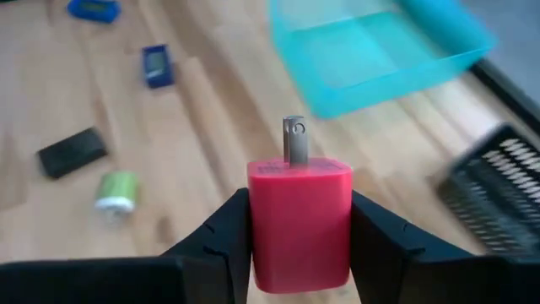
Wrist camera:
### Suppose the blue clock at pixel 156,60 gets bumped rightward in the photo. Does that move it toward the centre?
yes

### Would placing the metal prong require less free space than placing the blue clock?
yes

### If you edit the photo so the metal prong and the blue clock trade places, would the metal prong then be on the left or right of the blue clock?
left

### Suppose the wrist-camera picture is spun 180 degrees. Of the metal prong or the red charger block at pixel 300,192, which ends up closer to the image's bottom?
the metal prong

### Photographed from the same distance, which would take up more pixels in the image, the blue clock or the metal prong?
the blue clock

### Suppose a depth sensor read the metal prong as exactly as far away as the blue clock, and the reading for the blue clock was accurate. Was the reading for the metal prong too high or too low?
too high

